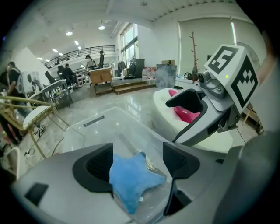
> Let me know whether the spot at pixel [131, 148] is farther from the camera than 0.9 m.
No
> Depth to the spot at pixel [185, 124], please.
About 0.33 m
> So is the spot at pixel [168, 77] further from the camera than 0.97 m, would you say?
Yes
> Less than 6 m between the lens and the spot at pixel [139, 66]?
Yes
